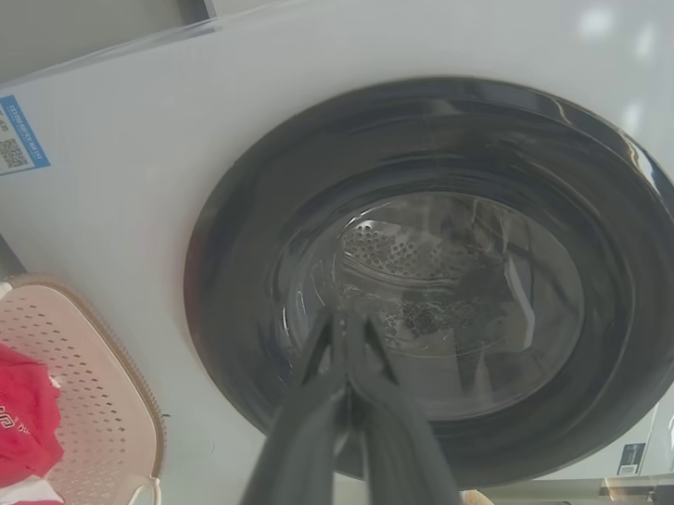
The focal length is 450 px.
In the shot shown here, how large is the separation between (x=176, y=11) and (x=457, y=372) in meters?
0.956

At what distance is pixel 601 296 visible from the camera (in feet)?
1.331

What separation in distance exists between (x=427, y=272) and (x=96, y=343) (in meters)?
0.369

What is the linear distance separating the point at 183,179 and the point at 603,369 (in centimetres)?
44.7

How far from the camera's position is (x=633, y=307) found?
0.390 meters

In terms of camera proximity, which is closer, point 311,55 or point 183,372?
point 311,55

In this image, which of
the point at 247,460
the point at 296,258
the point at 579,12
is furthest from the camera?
the point at 247,460

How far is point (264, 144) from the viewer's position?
377 millimetres

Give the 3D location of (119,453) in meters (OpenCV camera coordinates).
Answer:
(-0.268, 0.249, 0.553)

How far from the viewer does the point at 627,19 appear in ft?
1.018

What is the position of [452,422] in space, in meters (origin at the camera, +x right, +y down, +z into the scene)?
(0.142, 0.207, 0.537)

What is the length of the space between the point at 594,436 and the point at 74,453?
0.618 meters

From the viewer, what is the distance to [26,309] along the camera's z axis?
468mm

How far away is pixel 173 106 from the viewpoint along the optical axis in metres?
0.401

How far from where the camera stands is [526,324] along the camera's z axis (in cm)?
47.8

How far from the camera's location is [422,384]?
0.540 m

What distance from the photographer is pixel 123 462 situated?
21.55 inches

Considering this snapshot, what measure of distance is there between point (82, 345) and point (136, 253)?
4.78 inches

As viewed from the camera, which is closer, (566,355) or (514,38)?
(514,38)

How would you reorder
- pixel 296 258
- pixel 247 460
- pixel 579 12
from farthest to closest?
1. pixel 247 460
2. pixel 296 258
3. pixel 579 12

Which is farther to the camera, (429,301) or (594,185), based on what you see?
(429,301)

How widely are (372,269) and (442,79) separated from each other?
0.697ft

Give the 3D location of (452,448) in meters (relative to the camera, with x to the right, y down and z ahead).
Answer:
(0.139, 0.233, 0.521)
